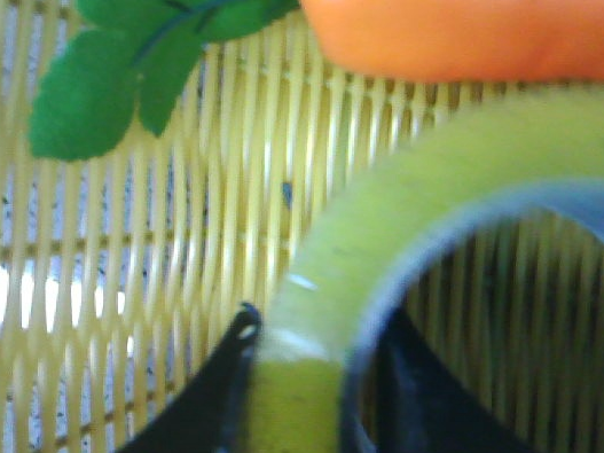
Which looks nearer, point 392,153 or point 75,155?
point 392,153

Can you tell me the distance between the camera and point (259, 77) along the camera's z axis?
0.489 ft

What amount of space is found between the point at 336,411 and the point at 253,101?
0.087 metres

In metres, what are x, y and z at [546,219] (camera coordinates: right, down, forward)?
(0.064, -0.002, 0.148)

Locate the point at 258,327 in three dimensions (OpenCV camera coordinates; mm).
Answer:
(-8, 19, 105)

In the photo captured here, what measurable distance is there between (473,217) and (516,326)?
6.8 centimetres

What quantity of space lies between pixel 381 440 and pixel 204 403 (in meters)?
0.036

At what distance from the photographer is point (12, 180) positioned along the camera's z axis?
114 mm

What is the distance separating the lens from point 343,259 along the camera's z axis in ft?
0.311

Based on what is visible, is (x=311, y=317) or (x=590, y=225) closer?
(x=311, y=317)

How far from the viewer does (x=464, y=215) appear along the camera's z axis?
9.4cm

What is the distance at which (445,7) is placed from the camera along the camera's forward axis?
0.113m

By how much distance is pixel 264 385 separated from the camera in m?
0.094

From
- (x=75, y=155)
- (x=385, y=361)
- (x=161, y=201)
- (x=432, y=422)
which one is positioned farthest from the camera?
(x=161, y=201)

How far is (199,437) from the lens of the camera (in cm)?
7.5

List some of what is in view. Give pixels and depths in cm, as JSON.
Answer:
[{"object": "tape", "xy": [423, 200], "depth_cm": 9.4}]

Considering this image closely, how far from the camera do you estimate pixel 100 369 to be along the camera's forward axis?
13.8cm

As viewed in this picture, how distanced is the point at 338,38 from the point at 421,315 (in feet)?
0.247
